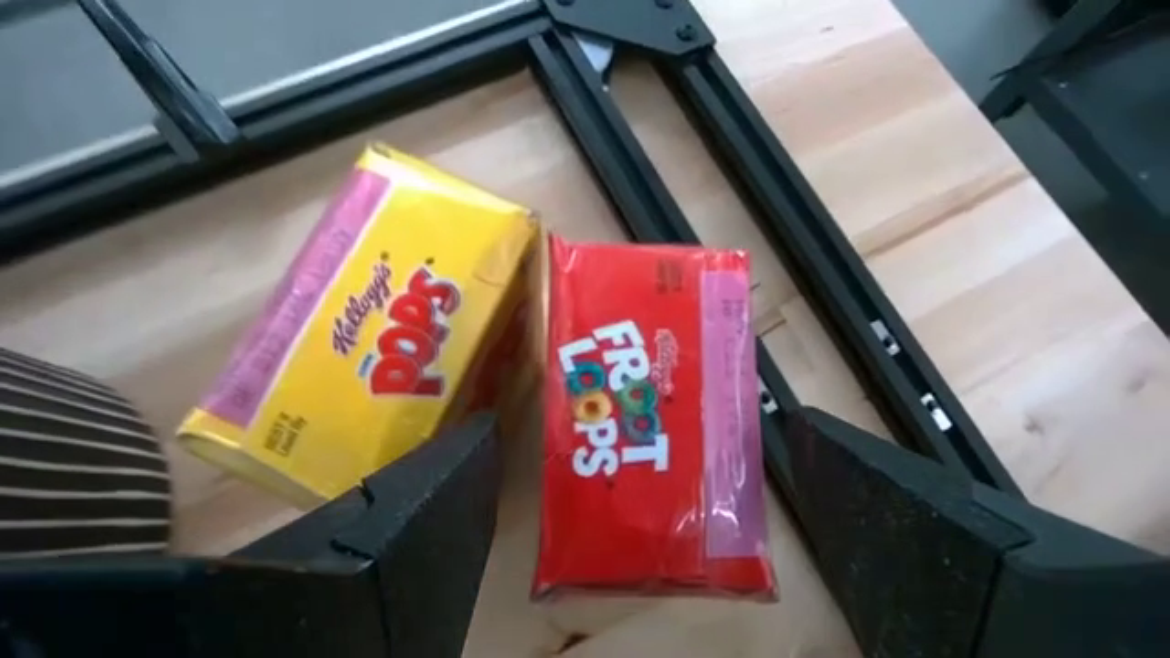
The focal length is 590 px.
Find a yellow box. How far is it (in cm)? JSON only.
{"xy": [379, 348], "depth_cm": 11.1}
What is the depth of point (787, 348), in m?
0.25
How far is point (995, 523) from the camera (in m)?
0.06
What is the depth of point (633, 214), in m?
0.24
